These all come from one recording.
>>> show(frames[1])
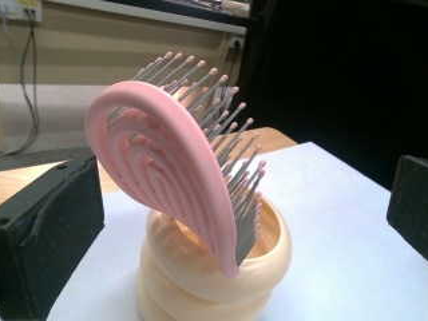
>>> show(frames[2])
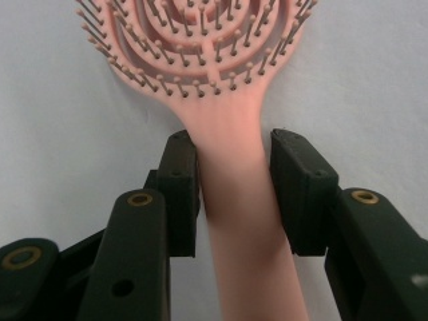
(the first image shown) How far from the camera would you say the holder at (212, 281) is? Its depth is about 0.6 ft.
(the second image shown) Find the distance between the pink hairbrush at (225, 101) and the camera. 0.3 ft from the camera.
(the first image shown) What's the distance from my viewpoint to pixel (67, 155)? Maybe 5.0 ft.
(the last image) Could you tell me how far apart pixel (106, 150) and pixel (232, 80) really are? About 0.2 ft.
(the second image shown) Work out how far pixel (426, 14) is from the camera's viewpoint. That's 0.3 ft.
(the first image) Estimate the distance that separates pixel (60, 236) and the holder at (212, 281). It comes to 0.4 ft.
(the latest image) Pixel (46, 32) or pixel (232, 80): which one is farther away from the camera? Pixel (46, 32) is the farther one.
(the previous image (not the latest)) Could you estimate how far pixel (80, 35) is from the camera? Around 4.3 ft.
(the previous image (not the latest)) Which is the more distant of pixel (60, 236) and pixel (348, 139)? Pixel (348, 139) is farther.
